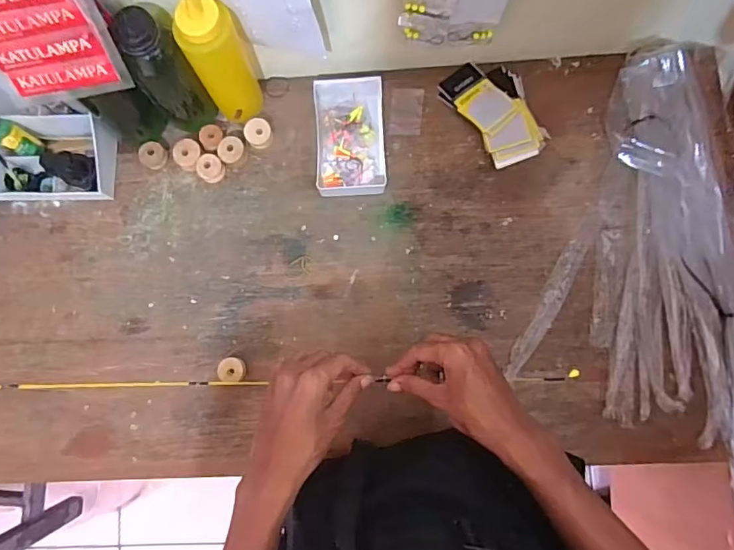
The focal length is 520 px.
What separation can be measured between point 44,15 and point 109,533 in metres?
1.262

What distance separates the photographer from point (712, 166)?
0.597 meters

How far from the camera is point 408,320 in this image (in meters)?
0.633

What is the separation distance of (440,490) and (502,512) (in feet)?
0.183

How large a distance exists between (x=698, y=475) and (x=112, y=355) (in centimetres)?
85.7

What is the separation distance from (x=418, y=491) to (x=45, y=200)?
1.868 feet

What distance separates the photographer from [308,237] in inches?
25.49

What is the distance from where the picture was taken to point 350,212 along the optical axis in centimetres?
65.2

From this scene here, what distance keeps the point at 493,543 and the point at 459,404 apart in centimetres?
11.2

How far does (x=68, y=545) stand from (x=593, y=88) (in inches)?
57.65

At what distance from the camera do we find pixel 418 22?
54.1 centimetres

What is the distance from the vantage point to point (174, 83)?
58.9 centimetres

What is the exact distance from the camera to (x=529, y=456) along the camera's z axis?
440 millimetres

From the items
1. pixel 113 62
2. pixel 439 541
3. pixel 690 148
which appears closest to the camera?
pixel 439 541

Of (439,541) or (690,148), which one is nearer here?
(439,541)

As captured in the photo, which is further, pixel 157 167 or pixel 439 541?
pixel 157 167

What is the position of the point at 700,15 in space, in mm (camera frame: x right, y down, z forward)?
(370, -290, 610)

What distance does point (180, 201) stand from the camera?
25.66 inches

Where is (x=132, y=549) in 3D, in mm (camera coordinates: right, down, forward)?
(-596, 698, 1290)

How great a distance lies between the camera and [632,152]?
628 millimetres

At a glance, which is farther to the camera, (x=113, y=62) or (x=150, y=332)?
(x=150, y=332)

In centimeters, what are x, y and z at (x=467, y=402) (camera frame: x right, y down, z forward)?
(8.7, 11.1, 46.3)

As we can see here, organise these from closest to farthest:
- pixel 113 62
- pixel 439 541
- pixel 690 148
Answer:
pixel 439 541
pixel 113 62
pixel 690 148
